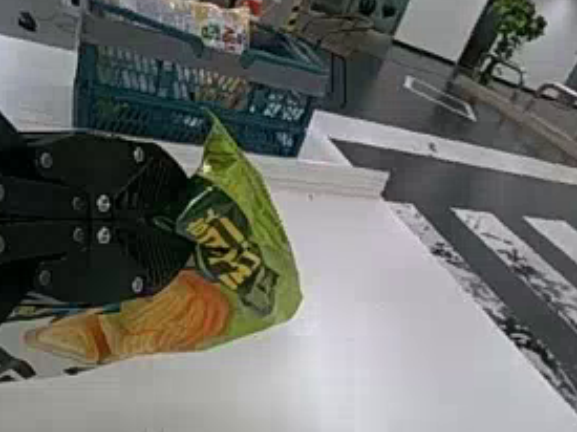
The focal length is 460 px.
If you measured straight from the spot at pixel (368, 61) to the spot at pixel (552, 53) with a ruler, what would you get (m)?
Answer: 7.04 meters.
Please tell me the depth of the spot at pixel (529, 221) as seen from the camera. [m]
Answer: 3.12 meters.
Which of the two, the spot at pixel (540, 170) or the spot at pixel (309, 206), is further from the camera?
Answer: The spot at pixel (540, 170).
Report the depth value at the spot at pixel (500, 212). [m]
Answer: 3.09 meters.
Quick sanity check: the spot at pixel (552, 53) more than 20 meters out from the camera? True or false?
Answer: False.
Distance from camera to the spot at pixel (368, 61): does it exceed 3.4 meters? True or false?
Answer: True.
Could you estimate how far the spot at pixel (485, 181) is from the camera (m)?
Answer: 3.59 meters.
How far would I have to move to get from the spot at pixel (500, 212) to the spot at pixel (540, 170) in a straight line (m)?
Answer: 1.96 meters.
